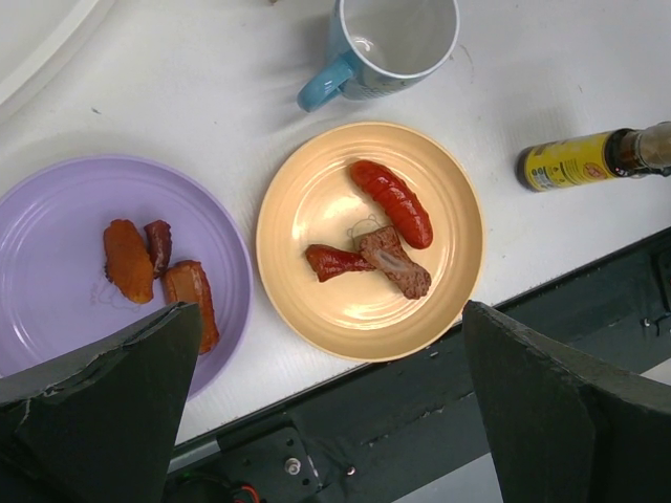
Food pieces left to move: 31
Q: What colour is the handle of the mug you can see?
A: The mug's handle is blue.
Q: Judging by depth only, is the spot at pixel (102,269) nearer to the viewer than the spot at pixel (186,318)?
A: no
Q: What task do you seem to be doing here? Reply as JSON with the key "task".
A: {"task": "moving pieces of food between plates"}
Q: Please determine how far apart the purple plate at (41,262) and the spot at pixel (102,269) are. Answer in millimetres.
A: It comes to 42 mm.
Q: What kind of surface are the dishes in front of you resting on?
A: They are resting on a plain white tabletop.
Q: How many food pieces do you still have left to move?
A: I still have 31 food pieces left to move.
